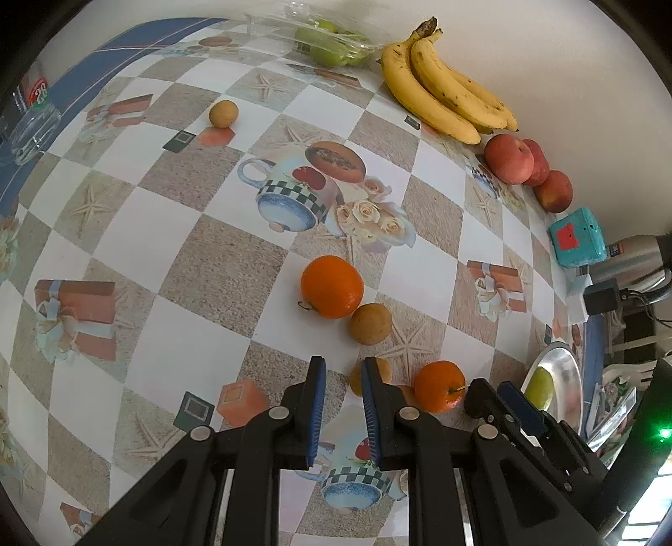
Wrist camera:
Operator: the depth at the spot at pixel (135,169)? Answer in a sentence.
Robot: The picture puts the spot at pixel (135,169) at a depth of 13.2 centimeters.
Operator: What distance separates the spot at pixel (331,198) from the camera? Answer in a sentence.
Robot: The spot at pixel (331,198) appears at a camera distance of 17.9 centimeters.
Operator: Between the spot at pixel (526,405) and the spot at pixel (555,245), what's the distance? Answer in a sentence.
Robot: The real-world distance between the spot at pixel (526,405) and the spot at pixel (555,245) is approximately 30.2 centimeters.
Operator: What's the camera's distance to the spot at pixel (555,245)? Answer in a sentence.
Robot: The camera depth at the spot at pixel (555,245) is 29.7 centimeters.
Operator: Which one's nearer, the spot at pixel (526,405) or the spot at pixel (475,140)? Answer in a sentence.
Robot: Of the spot at pixel (526,405) and the spot at pixel (475,140), the camera is closer to the spot at pixel (526,405).
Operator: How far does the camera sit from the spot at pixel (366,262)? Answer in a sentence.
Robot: The z-distance from the camera to the spot at pixel (366,262) is 17.8 centimeters.
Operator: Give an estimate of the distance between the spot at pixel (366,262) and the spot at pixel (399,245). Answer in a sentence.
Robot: Going straight from the spot at pixel (366,262) to the spot at pixel (399,245) covers 3.3 centimeters.
